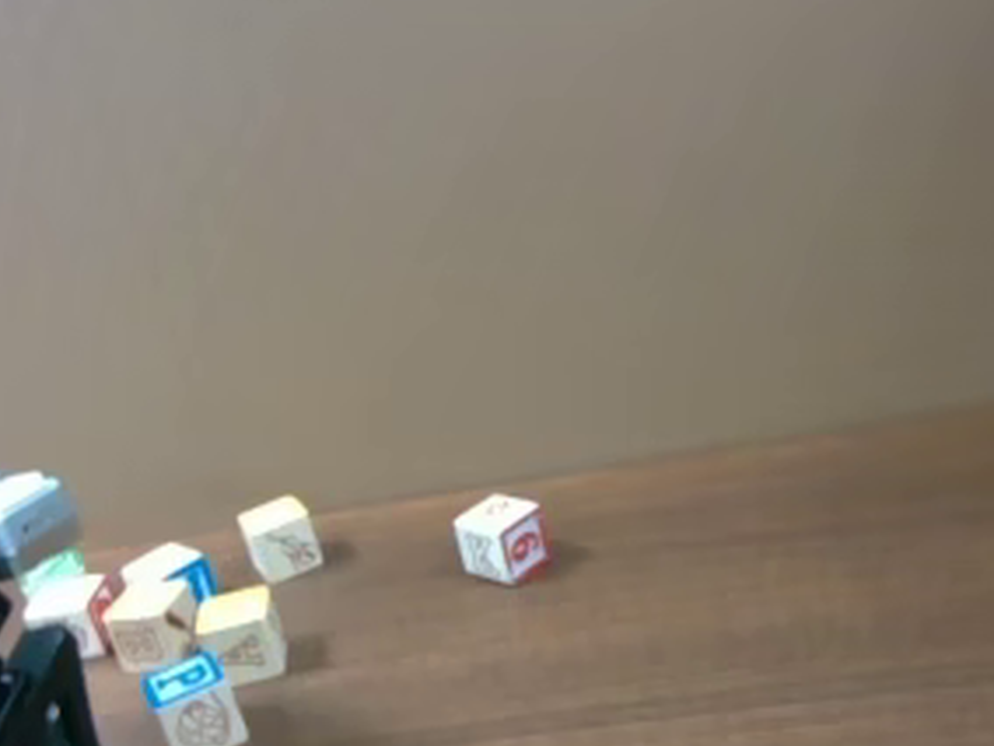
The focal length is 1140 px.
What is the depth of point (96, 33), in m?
0.534
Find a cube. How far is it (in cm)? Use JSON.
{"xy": [502, 527], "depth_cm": 52.1}
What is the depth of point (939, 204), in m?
0.578
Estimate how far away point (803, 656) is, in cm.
44.1
